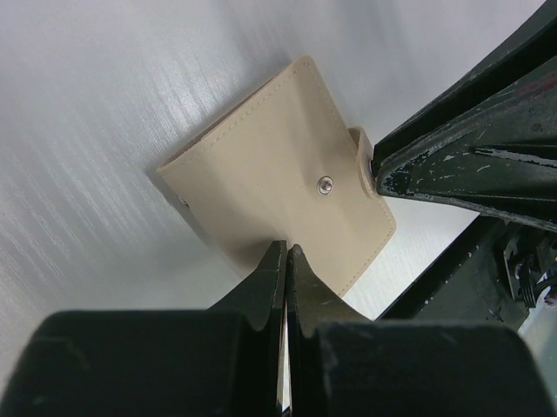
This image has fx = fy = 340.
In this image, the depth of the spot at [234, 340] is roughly 3.3 centimeters.
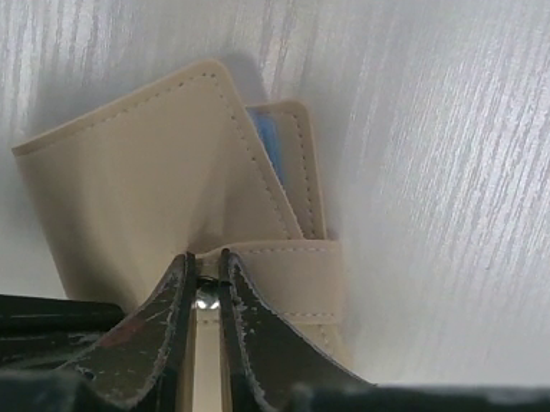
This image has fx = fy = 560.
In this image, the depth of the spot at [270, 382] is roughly 7.2 centimeters.
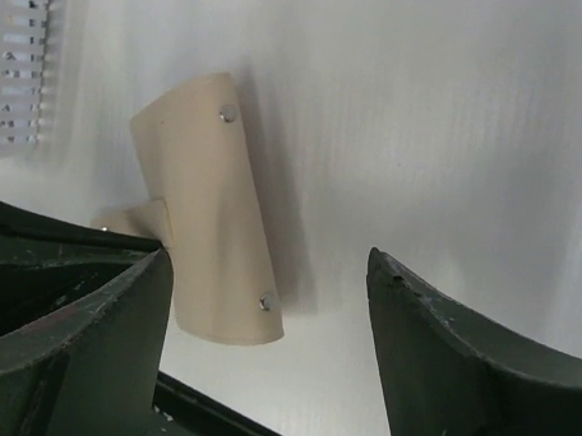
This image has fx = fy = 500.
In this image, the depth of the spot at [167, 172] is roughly 21.2 centimeters.
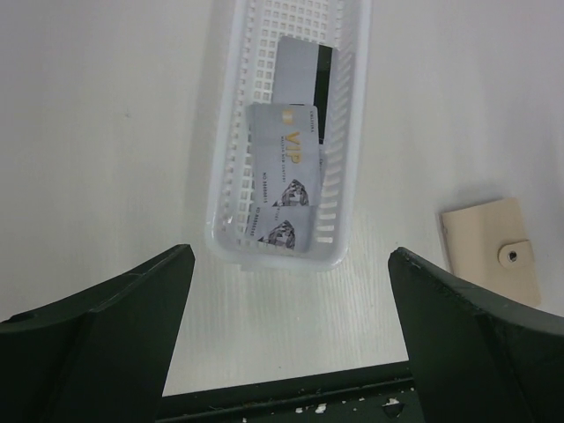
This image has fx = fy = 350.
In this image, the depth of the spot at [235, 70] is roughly 25.0 centimeters.
